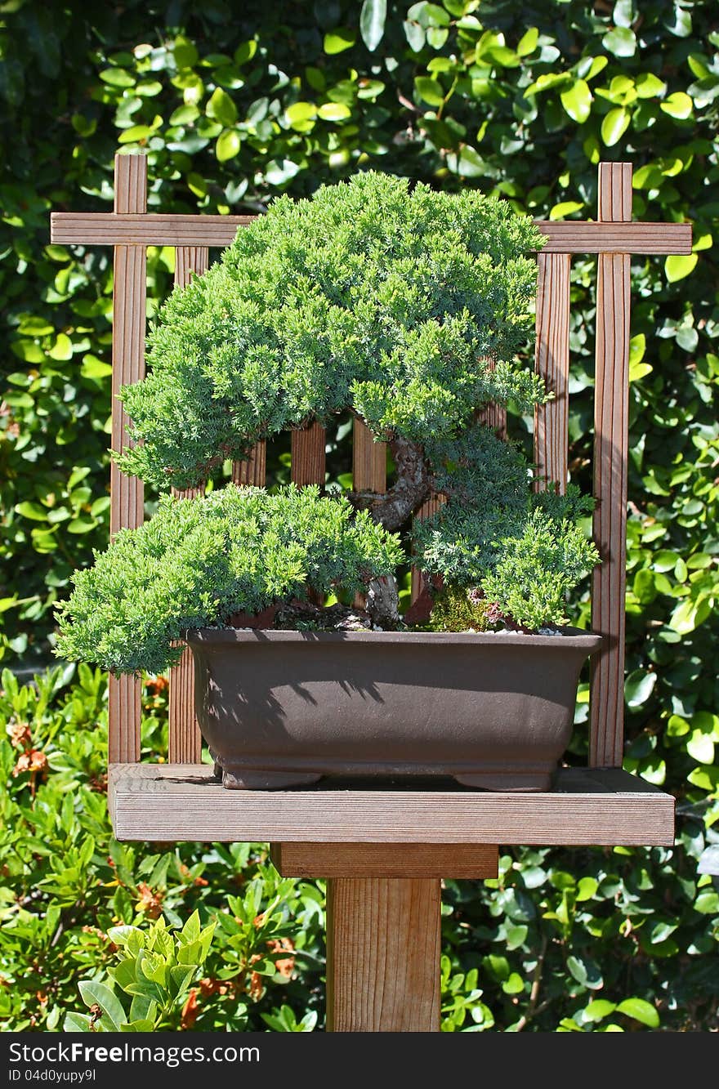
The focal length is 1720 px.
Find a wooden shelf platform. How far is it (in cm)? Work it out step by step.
Position in the image: (387, 811)
Edges: (113, 807), (670, 816)
Span in pixels = sqrt((670 - 113)^2 + (816 - 807)^2) = 557 px
Actual span ≈ 41.1 cm
Distance = focal length * actual span / span in pixels = 1720 * 41.1 / 557 = 126.9 cm
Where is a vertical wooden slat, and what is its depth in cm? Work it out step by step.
Position in the image: (121, 377)
Edges: (121, 760), (130, 154)
Span in pixels = sqrt((130 - 121)^2 + (760 - 154)^2) = 606 px
Actual span ≈ 53.3 cm
Distance = focal length * actual span / span in pixels = 1720 * 53.3 / 606 = 151.3 cm
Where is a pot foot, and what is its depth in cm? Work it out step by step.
Position in the image: (265, 780)
Edges: (222, 780), (322, 777)
Span in pixels = sqrt((322 - 222)^2 + (780 - 777)^2) = 100 px
Actual span ≈ 7.4 cm
Distance = focal length * actual span / span in pixels = 1720 * 7.4 / 100 = 127.3 cm
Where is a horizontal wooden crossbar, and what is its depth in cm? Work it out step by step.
Position in the image: (229, 229)
Edges: (51, 229), (691, 238)
Span in pixels = sqrt((691 - 51)^2 + (238 - 229)^2) = 640 px
Actual span ≈ 56.0 cm
Distance = focal length * actual span / span in pixels = 1720 * 56.0 / 640 = 150.5 cm
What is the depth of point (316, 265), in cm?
133.1
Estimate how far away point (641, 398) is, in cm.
177.5
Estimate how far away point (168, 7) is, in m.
1.84
